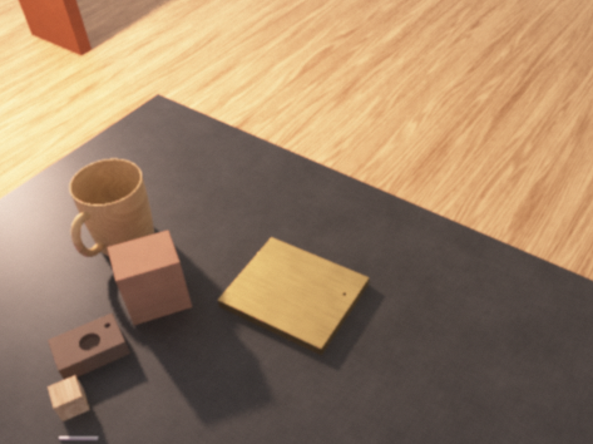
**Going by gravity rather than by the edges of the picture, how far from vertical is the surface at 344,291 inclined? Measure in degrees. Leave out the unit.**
90

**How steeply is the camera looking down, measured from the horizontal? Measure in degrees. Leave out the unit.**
44

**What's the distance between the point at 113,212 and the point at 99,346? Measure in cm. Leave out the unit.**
15

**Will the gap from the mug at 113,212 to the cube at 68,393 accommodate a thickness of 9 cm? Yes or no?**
Yes

